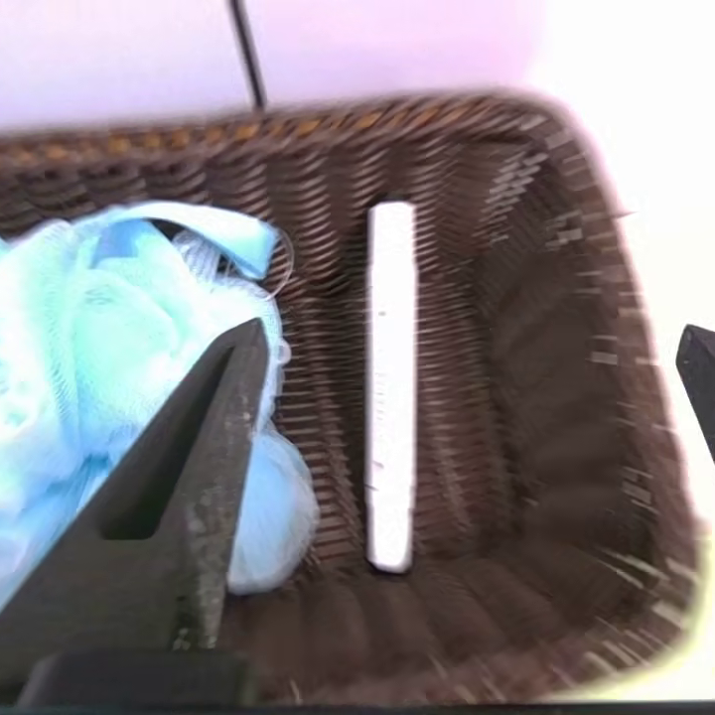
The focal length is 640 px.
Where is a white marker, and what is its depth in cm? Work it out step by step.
Pixel: (392, 264)
Edges: (390, 571), (392, 202)
Size in the image = sqrt((392 - 390)^2 + (571 - 202)^2) = 369 px
Physical size: about 14.9 cm
Depth = focal length * physical size / size in the image = 640 * 14.9 / 369 = 25.8 cm
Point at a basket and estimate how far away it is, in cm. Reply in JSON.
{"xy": [533, 604], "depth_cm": 21.9}
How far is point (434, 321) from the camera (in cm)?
31.1
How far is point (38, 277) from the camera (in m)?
0.187
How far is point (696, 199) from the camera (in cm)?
34.6
